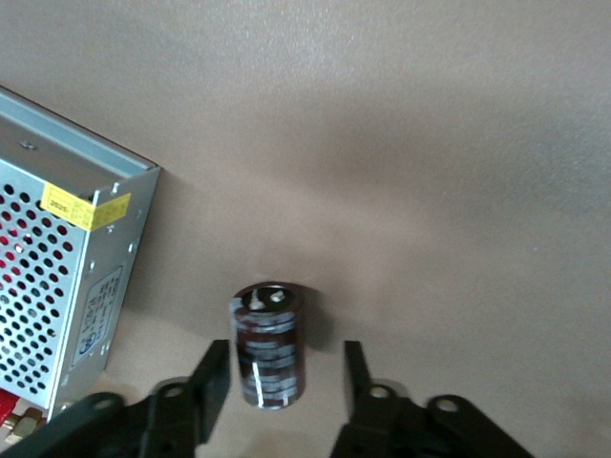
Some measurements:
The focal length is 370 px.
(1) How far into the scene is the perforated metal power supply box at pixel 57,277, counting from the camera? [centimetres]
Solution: The perforated metal power supply box at pixel 57,277 has a depth from the camera of 13.5 cm.
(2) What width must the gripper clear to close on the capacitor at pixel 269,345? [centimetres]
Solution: The span of the capacitor at pixel 269,345 from edge to edge is 2.8 cm.
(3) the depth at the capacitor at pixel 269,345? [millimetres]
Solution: The capacitor at pixel 269,345 lies at roughly 143 mm from the camera.
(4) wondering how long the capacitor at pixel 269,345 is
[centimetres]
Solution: A ruler laid along the capacitor at pixel 269,345 would read about 5.2 cm.
